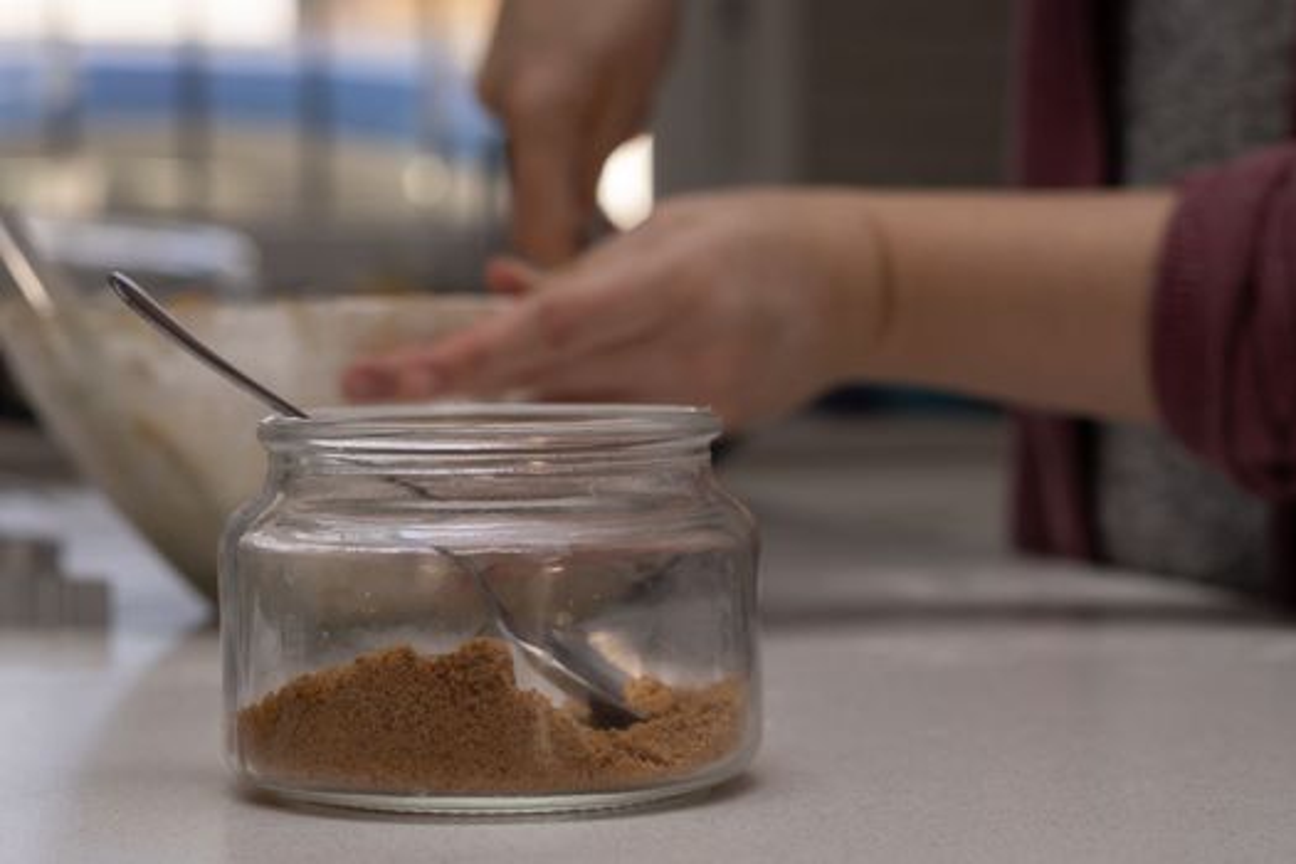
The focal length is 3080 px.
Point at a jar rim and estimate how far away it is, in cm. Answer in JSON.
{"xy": [492, 428], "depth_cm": 57.6}
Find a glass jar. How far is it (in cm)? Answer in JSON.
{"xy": [492, 608], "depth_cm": 57.2}
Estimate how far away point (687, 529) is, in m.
0.602
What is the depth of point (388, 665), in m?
0.565
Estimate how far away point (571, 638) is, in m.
0.575
